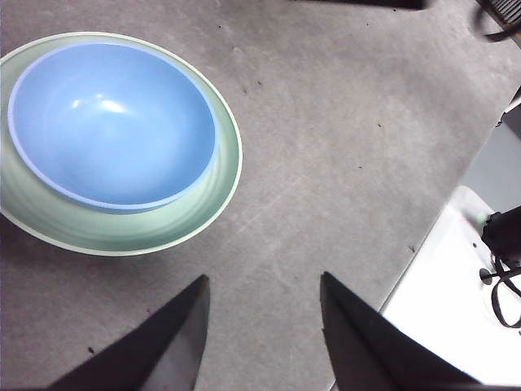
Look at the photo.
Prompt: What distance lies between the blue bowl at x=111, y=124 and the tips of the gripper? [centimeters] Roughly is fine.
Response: 24 cm.

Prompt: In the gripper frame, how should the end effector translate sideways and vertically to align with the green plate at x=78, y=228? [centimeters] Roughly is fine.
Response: 12 cm to the left; 3 cm down.

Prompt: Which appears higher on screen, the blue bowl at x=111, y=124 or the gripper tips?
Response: The blue bowl at x=111, y=124.

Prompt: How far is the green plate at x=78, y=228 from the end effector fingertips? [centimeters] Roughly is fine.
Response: 17 cm.

